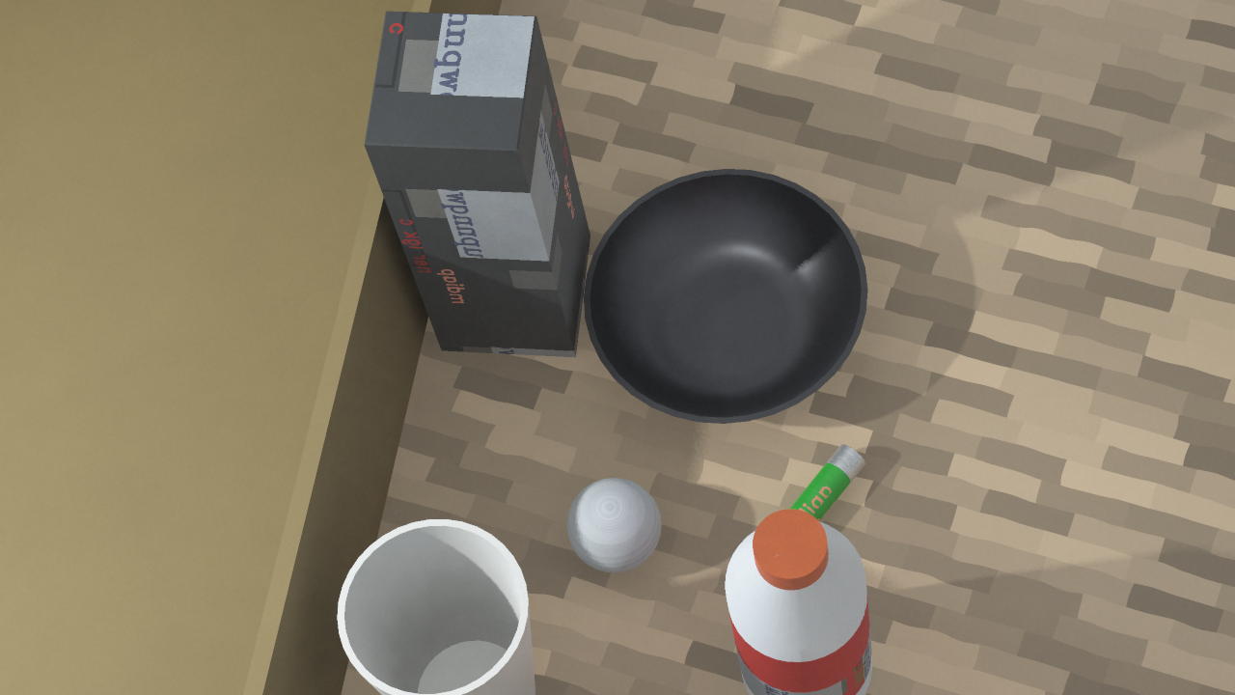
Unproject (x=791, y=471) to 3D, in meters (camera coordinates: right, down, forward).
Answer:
(0.080, 0.057, 1.309)

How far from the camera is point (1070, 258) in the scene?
1.341 m

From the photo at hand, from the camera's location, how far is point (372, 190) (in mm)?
1258

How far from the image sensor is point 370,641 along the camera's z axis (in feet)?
3.978

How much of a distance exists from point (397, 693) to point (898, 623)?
9.56 inches

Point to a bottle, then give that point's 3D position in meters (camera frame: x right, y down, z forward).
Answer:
(799,609), at (0.074, 0.106, 1.151)

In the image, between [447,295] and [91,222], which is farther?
[91,222]

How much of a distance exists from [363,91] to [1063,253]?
357 mm

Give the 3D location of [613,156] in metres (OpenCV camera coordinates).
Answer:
(-0.002, -0.093, 1.391)

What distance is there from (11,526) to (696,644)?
33.0 cm

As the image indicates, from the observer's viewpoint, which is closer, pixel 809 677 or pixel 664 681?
pixel 809 677

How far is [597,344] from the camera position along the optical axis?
1.311 meters

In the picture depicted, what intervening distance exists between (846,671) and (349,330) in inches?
10.19

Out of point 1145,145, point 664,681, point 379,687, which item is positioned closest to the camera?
point 379,687

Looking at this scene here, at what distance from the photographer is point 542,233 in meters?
1.236

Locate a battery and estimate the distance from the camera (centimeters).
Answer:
[830, 482], 129.0 centimeters

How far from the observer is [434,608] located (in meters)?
1.254

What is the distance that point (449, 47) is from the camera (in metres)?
1.191

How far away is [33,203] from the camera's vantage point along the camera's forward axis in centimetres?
141.1
